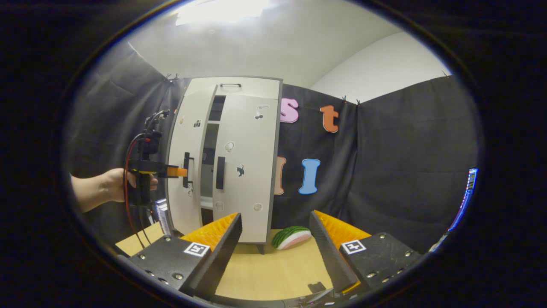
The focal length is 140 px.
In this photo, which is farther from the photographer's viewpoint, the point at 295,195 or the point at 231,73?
the point at 231,73

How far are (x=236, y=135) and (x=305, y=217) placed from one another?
932 mm

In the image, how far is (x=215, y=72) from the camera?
1.95 m

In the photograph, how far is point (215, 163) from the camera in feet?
1.85

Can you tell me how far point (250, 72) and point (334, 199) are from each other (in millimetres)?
2613

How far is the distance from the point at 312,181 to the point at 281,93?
773mm

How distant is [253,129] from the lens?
609 mm

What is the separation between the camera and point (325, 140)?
1.08 metres

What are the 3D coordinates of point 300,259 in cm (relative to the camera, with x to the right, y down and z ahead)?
(15.3, 67.3, 57.3)

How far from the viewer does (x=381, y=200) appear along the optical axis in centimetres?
75.1

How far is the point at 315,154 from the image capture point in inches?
41.85

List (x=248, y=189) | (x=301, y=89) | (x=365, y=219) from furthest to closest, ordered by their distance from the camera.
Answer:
(x=301, y=89) > (x=365, y=219) > (x=248, y=189)

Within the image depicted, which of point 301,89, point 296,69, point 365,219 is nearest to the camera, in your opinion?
point 365,219

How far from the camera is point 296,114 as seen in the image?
1035 mm

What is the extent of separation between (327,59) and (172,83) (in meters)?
2.21

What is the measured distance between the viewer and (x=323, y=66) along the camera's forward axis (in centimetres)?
180.4

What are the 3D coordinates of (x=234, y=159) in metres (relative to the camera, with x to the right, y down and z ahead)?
(-0.175, 0.013, 0.584)

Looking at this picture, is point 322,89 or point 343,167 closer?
point 343,167

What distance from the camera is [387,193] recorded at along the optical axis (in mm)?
717

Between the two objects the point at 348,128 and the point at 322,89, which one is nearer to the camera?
the point at 348,128

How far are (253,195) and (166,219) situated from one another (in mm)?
527

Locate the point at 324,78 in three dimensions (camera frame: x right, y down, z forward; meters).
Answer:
(0.932, -1.641, 2.030)

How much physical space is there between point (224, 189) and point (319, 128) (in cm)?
89.1
